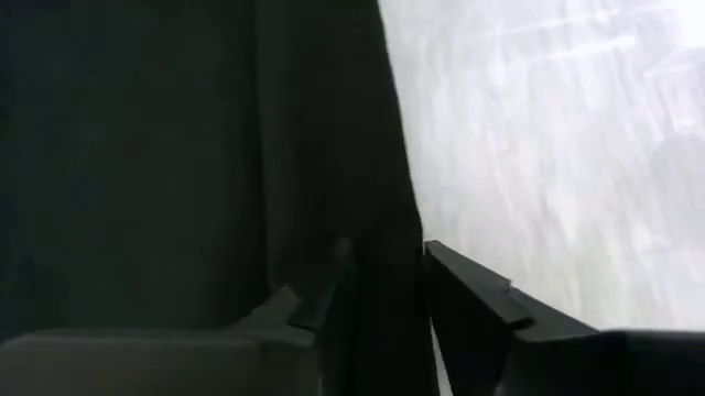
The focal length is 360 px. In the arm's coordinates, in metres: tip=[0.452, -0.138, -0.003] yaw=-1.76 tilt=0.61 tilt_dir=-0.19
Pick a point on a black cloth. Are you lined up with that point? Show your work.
Black cloth: pixel (204, 154)
Where the gripper would land, going straight down: (388, 263)
Error right in the image ≈ -0.060 m
Error up in the image ≈ 0.035 m
Image right, in the arm's axes = (cos(yaw), sin(yaw)) = (cos(-1.76), sin(-1.76)) = (-0.188, -0.982)
Image up, in the arm's axes = (-sin(yaw), cos(yaw)) = (0.982, -0.188)
Move = error right × image right + error up × image up = -0.060 × (-0.188, -0.982) + 0.035 × (0.982, -0.188) = (0.046, 0.052) m
New position = tip + move = (0.452, -0.138) + (0.046, 0.052) = (0.498, -0.086) m
Distance to move = √(0.046² + 0.052²) = 0.069 m
Lined up (within 0.02 m)? 0.069 ≥ 0.02, so no
